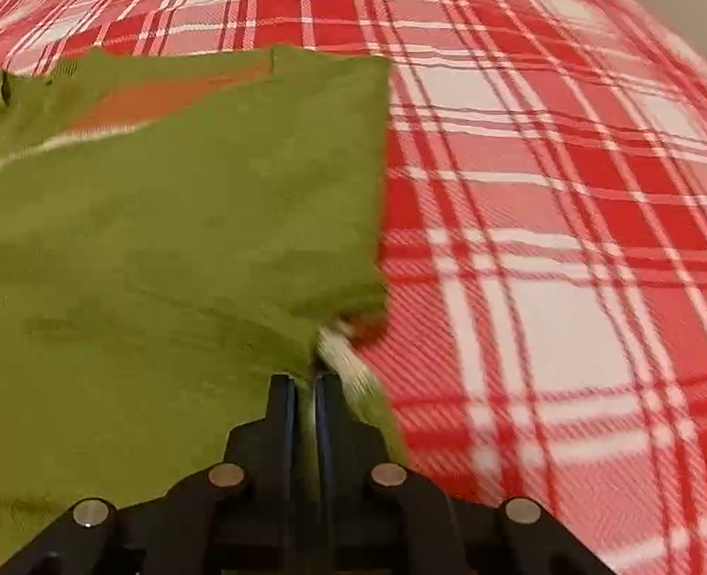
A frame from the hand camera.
Q1. Along the optical axis, what's the offset from pixel (181,499) to pixel (623,115) (centimeters)?
A1. 14.7

Q2. Along the optical axis, what's the offset from pixel (229,178) to pixel (56,120) (centimeters)?
A2. 2.9

Q3. Along the optical axis, what's the offset from pixel (572,140) to pixel (141,53) (centimeters)?
A3. 3.5

